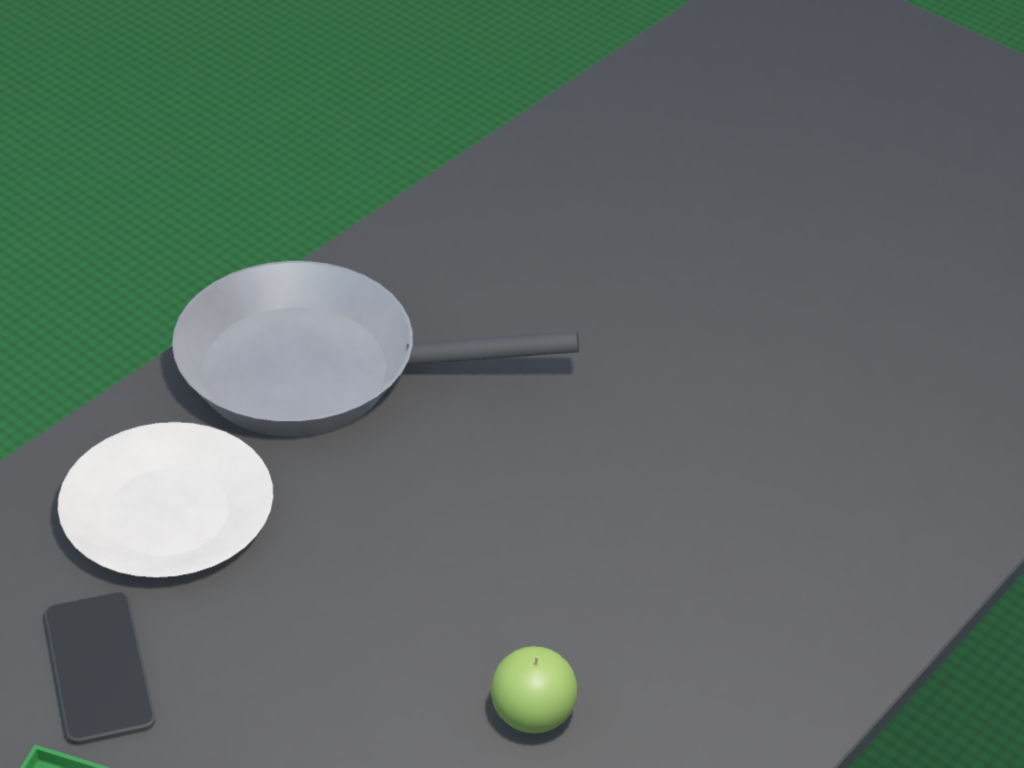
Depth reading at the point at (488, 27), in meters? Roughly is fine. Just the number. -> 4.1
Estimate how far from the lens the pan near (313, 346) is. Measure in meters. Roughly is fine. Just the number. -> 2.1
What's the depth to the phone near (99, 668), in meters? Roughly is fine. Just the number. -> 1.8
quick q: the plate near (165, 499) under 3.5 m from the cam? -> Yes.
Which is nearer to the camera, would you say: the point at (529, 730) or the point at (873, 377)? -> point at (529, 730)
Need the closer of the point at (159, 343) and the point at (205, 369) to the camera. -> point at (205, 369)
